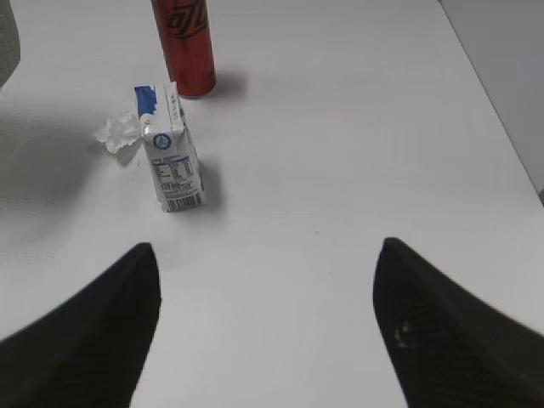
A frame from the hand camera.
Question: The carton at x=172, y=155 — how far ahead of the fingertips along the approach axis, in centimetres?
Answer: 21.8 centimetres from the fingertips.

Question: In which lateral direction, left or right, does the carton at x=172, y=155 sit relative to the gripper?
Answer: Confirmed: left.

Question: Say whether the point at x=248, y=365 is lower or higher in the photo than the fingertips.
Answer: In the photo, the point at x=248, y=365 appears lower than the fingertips.

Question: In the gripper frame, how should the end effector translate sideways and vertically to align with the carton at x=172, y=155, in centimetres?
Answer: Move the gripper 7.4 centimetres left and 4.1 centimetres down.

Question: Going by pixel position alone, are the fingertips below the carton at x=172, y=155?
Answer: Yes.

